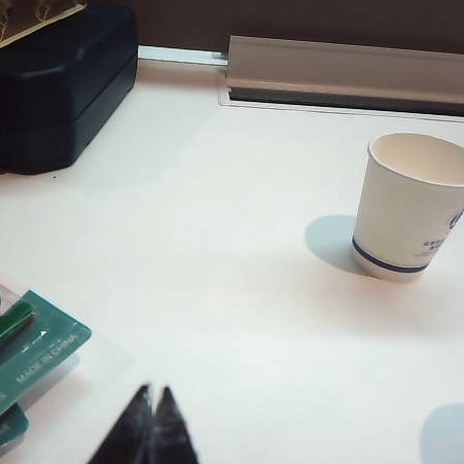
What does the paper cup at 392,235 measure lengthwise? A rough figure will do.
approx. 4 in
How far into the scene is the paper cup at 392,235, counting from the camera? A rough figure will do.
approx. 12 in
